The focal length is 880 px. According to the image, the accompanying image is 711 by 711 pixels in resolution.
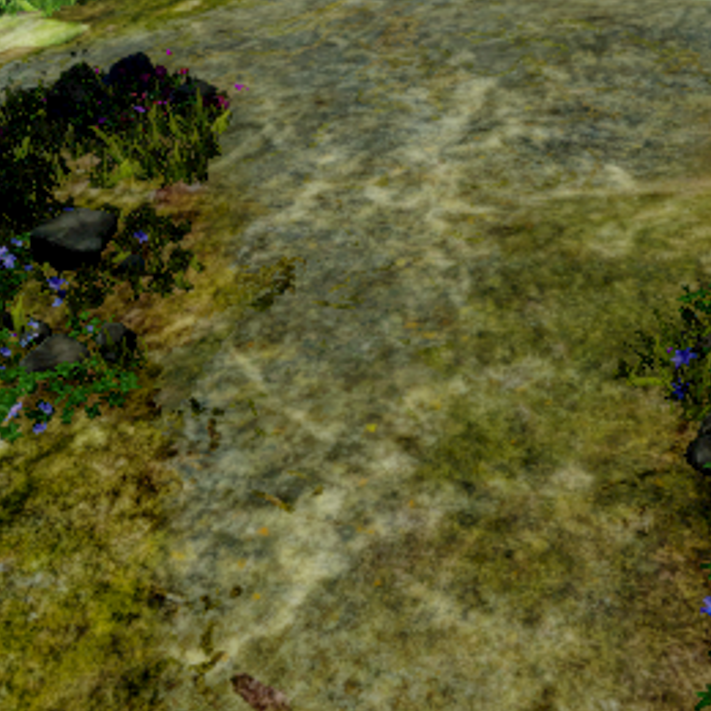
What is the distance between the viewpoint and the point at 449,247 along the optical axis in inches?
224

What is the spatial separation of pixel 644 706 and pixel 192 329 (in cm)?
331

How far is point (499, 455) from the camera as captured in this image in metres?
4.13

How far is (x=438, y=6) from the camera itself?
9870mm

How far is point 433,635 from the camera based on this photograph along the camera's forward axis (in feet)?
11.1

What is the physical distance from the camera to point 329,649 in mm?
3378

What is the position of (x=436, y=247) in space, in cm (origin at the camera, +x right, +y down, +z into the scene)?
(51, -69, 571)

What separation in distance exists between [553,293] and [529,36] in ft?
14.8

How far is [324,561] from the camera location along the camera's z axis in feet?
12.2

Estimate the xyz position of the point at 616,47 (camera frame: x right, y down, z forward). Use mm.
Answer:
(2396, -2829, 8263)

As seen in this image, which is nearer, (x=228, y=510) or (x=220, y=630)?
(x=220, y=630)

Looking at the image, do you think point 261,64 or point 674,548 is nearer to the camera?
point 674,548

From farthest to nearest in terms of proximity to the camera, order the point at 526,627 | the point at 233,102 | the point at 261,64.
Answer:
1. the point at 261,64
2. the point at 233,102
3. the point at 526,627

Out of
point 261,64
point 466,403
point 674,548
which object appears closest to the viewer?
point 674,548

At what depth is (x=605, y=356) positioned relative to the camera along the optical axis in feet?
15.1

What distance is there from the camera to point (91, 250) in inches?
233

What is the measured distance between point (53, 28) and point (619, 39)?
7.20 m

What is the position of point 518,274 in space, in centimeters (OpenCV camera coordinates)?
(97, -48, 534)

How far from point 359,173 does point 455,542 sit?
12.3 ft

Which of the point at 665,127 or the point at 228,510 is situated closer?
the point at 228,510

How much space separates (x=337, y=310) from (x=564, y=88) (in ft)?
12.2

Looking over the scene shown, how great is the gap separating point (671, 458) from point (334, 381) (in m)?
1.73

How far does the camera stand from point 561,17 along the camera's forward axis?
9014 millimetres
